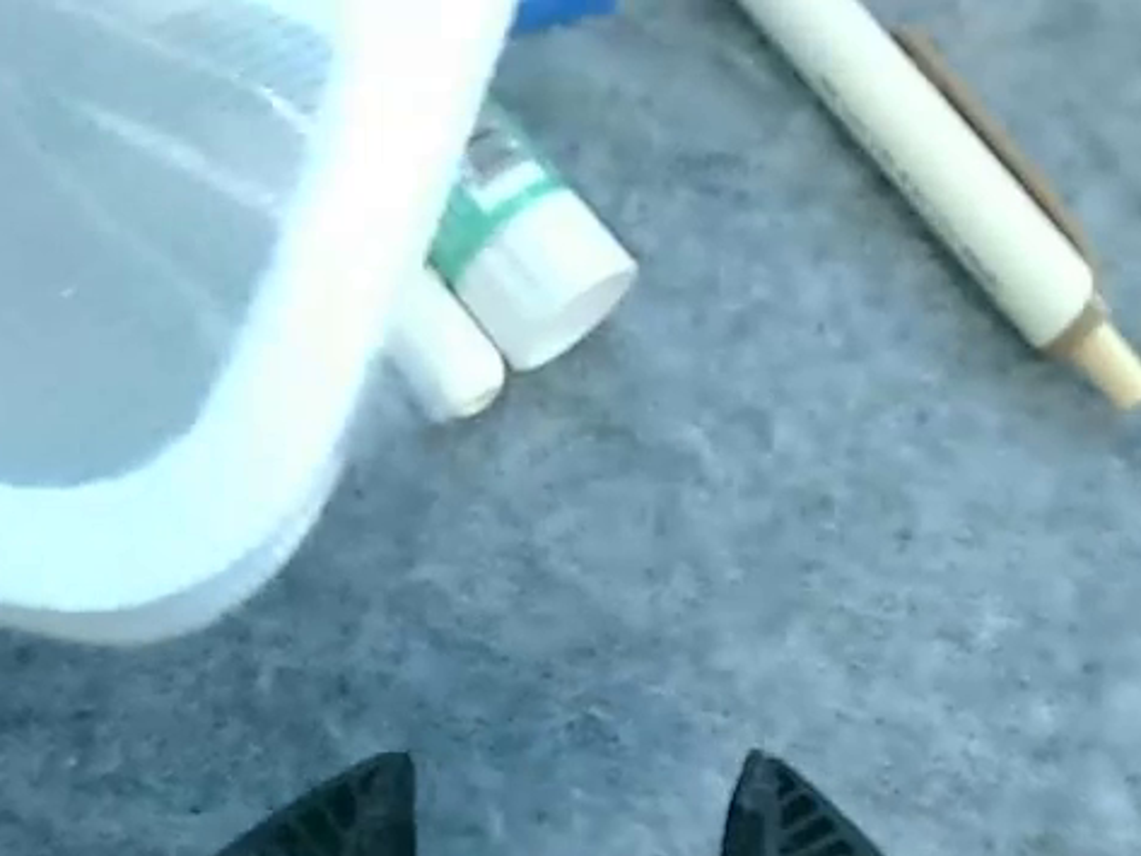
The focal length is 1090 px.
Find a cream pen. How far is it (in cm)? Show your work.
Position in the image: (946, 184)
Edge pixels: (919, 218), (1010, 142)
Size in pixels = √((1010 − 919)² + (218 − 142)²) = 119 px
Real size ≈ 1.5 cm
Distance = focal length × real size / size in pixels = 1090 × 1.5 / 119 = 13.7 cm
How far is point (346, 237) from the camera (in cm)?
8.9
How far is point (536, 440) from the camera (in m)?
0.141
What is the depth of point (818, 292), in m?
0.146
